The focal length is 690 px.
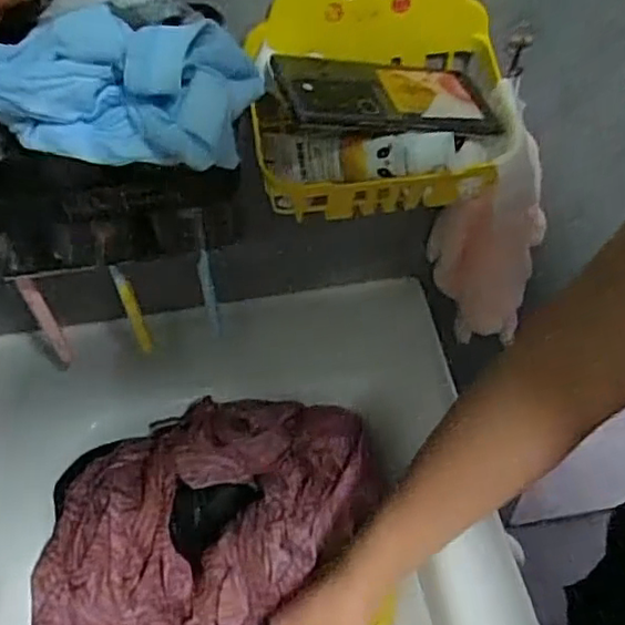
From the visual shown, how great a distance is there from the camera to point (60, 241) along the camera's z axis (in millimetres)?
471

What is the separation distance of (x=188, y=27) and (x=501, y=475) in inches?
13.51

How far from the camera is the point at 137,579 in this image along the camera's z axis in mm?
550

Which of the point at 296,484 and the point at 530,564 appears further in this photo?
the point at 530,564

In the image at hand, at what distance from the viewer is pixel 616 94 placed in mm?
598

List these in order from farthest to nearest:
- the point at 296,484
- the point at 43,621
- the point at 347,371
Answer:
the point at 347,371 > the point at 296,484 > the point at 43,621

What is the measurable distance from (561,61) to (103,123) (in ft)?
1.259

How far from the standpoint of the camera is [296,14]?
49.2 cm

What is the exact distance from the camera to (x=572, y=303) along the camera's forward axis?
1.368 feet

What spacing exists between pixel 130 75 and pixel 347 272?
16.38 inches

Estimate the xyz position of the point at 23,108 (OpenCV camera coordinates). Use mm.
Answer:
(-160, -114, 377)

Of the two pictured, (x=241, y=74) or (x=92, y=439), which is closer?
(x=241, y=74)

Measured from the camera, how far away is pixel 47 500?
621 mm

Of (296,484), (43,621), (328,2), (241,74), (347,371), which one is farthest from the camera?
(347,371)

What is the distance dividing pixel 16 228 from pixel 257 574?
0.329 meters

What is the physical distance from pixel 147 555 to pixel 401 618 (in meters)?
0.211

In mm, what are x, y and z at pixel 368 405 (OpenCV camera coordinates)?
(55, 91, 679)

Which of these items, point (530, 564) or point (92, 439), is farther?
point (530, 564)

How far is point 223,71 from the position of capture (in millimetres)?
401

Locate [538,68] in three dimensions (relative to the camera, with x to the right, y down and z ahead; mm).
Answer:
(186, -202, 562)

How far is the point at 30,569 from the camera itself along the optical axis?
58.8 centimetres

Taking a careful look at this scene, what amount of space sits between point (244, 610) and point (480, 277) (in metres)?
0.392

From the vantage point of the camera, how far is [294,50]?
0.507 metres
